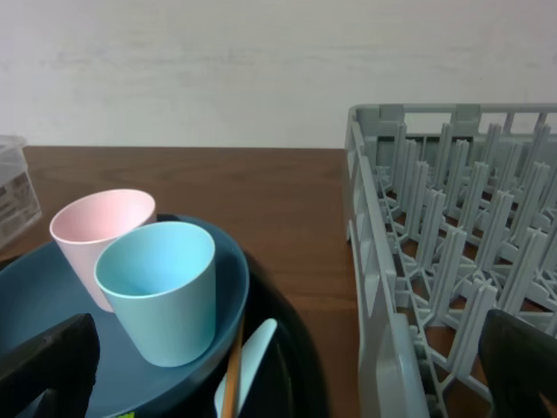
Could you check whether the dishwasher rack at column 543, row 174 is right or left of the gripper in this image? -> right
Horizontally in the image, is the dishwasher rack at column 543, row 174 on the left or the right of the pinkish cup at column 110, row 213? -> right
Which direction, right or left, would a robot push the dishwasher rack at column 543, row 174 to get it to the dark blue plate at column 33, row 296? -> left
For moving the dishwasher rack at column 543, row 174 to the dark blue plate at column 33, row 296, state the direction in the image: up or down. -> down
